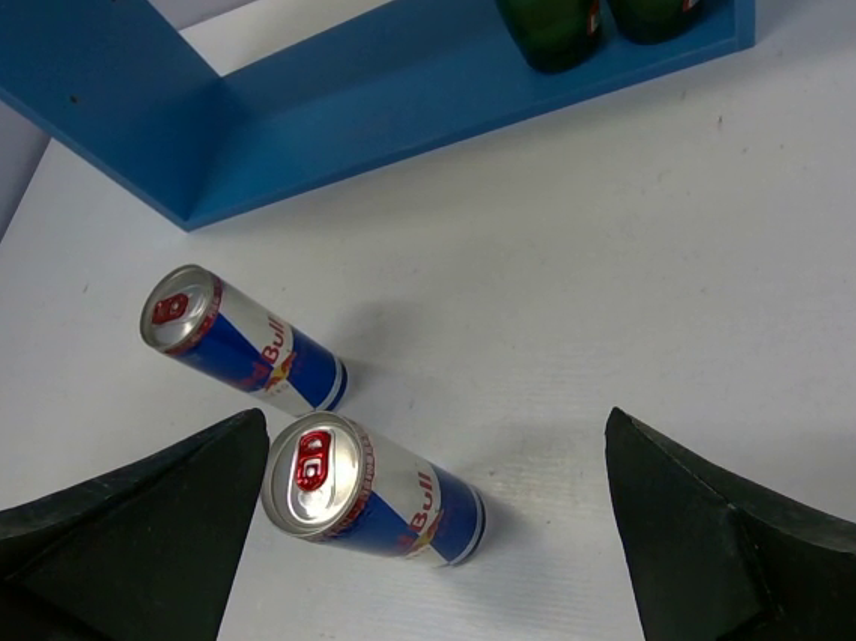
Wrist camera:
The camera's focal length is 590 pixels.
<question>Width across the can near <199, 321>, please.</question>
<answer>0.048 m wide.</answer>
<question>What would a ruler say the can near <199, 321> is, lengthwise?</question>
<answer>Looks like 0.139 m.</answer>
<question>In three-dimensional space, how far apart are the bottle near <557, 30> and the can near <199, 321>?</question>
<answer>~0.309 m</answer>
